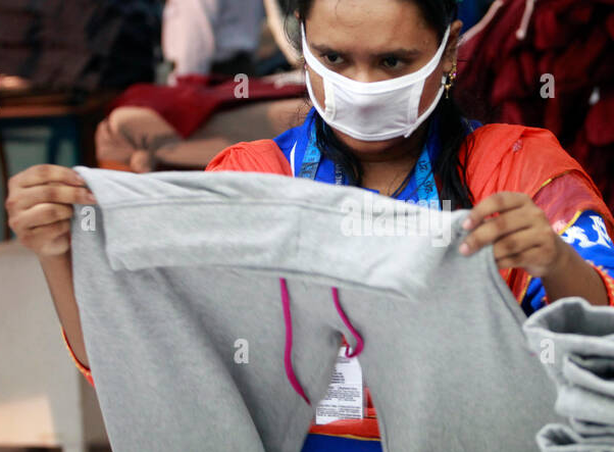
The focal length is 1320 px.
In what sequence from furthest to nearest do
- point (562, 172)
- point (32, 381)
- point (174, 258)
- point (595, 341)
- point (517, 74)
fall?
1. point (32, 381)
2. point (517, 74)
3. point (562, 172)
4. point (174, 258)
5. point (595, 341)

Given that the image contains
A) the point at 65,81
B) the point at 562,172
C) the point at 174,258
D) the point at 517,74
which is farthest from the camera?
the point at 65,81

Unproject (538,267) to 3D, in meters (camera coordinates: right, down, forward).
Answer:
(0.24, 0.04, 1.33)

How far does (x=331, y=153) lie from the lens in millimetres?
1809

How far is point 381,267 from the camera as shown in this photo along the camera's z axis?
1.26 meters

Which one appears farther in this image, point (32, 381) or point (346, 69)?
point (32, 381)

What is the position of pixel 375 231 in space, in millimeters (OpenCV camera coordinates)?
(67, 5, 1288)

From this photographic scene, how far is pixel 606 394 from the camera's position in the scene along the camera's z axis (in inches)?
42.4

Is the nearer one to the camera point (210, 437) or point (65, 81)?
point (210, 437)

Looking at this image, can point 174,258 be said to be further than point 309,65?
No

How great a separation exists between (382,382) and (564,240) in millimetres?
269

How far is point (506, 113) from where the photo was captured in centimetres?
293

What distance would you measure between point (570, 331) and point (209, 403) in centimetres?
49

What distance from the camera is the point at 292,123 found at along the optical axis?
6.66ft

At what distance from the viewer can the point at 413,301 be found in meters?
1.30

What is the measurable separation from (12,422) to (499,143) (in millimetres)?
2401

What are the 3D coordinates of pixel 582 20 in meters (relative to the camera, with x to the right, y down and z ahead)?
(0.59, -0.44, 2.82)

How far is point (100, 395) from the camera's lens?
1462 millimetres

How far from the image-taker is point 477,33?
3070 mm

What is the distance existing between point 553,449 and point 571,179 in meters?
0.65

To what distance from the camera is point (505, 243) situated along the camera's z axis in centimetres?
130

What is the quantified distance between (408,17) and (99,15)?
11.8ft

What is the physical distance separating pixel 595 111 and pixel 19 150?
10.2 ft
